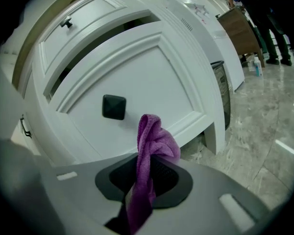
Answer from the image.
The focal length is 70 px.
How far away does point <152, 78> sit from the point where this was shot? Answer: 27.1 cm.
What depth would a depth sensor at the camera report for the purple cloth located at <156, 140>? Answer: 10.2 cm.
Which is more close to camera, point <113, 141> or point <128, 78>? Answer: Point <128, 78>.
